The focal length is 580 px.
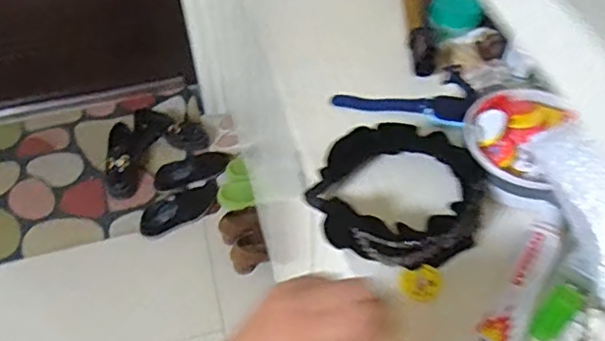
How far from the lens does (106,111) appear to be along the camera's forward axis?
2.042 m

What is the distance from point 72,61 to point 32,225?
0.629 m

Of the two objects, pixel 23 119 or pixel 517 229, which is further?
pixel 23 119

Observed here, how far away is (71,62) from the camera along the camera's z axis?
204.4 centimetres

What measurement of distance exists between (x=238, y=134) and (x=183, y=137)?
17.7 cm

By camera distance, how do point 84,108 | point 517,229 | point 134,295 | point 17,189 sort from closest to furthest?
1. point 517,229
2. point 134,295
3. point 17,189
4. point 84,108

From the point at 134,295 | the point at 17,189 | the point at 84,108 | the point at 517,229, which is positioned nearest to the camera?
the point at 517,229

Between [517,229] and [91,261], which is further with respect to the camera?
[91,261]

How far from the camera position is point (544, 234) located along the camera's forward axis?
0.511 metres

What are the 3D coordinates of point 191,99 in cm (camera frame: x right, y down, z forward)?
(-38.4, -24.7, 201.5)

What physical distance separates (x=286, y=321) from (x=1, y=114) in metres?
1.909

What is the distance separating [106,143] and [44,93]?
1.135ft

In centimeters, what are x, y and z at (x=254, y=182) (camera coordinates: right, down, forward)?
(-13.9, 3.4, 169.1)

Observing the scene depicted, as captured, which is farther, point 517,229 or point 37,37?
point 37,37

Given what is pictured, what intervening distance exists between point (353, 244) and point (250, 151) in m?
1.239

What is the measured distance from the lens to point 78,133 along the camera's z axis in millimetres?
1932

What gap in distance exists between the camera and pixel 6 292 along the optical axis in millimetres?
1589

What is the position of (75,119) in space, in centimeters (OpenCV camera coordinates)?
(-78.9, -17.6, 202.7)

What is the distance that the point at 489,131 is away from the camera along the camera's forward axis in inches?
21.88

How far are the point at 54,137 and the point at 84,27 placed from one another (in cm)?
39.5

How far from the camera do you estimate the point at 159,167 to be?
5.993 ft

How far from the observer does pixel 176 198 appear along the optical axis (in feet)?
5.649

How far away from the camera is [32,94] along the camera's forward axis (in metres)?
2.003
